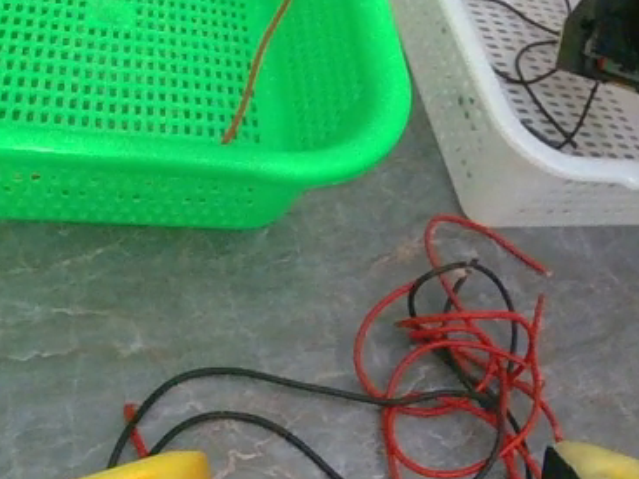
How far into the scene is the surface at (x=14, y=262), counting from the camera? Answer in mm. Tell me briefly.
Answer: Approximately 323 mm.
Tell me the distance from the viewpoint to the surface at (x=366, y=436). Answer in mm. Answer in a sentence.
Answer: I'd estimate 322 mm.
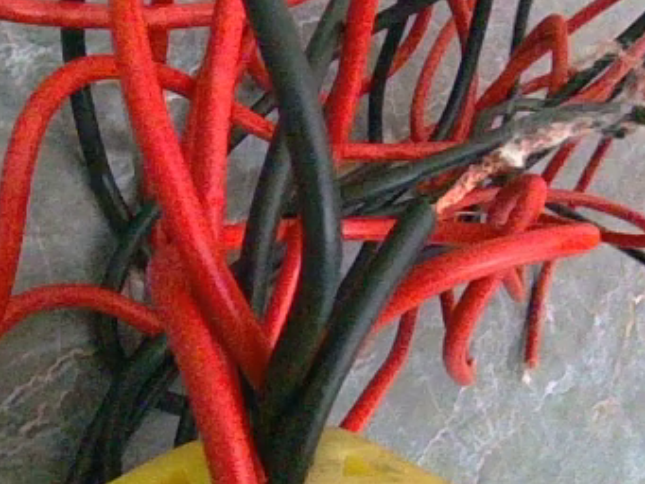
How far into the scene is the surface at (x=630, y=178), counting from the camera? Answer in mm. Tell me briefly.
Answer: Approximately 298 mm.
Tell me the distance from the viewpoint to the surface at (x=613, y=411). Answer in mm. Answer in a sentence.
Answer: I'd estimate 257 mm.
